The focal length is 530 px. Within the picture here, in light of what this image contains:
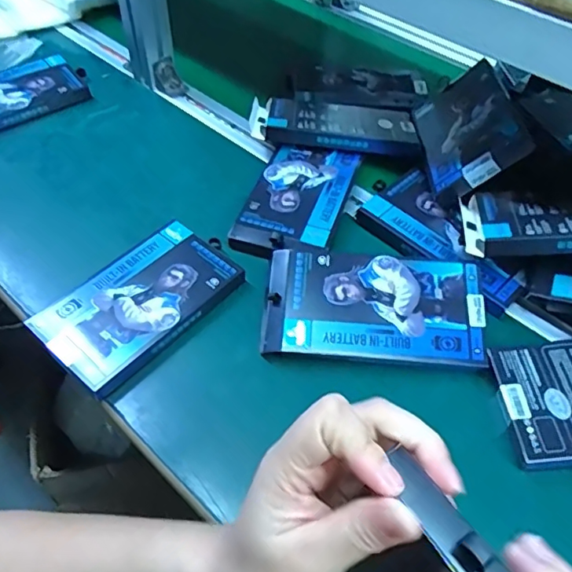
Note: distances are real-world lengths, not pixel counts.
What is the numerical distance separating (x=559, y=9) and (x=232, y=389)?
0.346m

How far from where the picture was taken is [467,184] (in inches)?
19.44

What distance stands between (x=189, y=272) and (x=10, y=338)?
2.906 ft

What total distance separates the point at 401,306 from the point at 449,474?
0.231 meters

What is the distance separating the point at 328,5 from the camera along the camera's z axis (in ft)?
2.744

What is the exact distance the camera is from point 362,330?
0.428 metres

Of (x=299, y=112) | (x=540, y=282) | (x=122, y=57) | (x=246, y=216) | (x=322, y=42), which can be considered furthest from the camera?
(x=322, y=42)

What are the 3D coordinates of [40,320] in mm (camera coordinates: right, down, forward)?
(-199, 28, 429)

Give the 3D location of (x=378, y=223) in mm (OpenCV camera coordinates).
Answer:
(88, -59, 508)

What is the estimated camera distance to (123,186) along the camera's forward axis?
0.560 meters

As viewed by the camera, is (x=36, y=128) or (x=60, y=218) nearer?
(x=60, y=218)

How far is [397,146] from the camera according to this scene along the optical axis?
56.6 centimetres

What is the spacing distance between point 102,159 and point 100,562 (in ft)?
1.385

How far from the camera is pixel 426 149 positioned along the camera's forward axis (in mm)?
557

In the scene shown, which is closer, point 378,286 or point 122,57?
point 378,286

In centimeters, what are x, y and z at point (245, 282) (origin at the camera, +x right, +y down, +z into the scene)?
(-3.6, -0.3, 47.2)

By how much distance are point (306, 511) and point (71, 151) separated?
0.498 m

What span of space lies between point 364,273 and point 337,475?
23.4cm

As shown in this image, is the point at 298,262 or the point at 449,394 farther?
the point at 298,262

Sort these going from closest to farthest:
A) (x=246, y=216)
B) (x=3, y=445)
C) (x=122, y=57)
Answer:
(x=246, y=216) < (x=122, y=57) < (x=3, y=445)

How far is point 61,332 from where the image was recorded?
1.379 feet

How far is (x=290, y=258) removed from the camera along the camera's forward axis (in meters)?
0.455

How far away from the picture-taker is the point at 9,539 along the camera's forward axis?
0.318m
